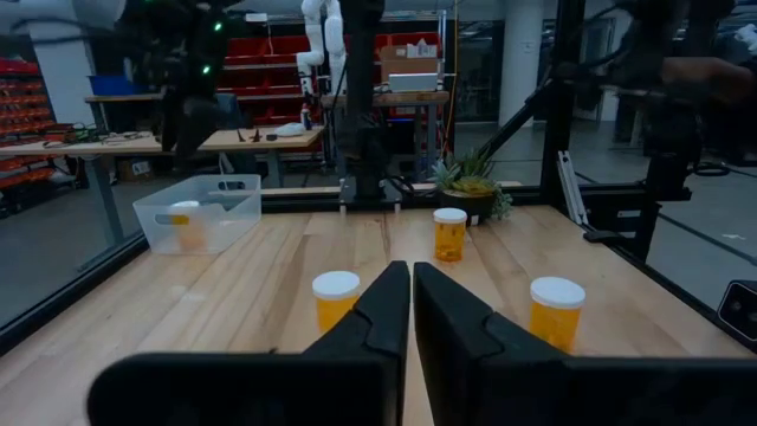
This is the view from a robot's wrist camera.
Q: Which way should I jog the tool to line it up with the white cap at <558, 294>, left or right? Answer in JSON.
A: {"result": "right"}
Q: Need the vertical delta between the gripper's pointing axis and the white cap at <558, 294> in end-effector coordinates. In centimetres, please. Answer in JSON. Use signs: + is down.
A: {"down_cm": 12.5}
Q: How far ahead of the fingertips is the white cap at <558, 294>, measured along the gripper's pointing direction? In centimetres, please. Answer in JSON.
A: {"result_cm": 19.8}
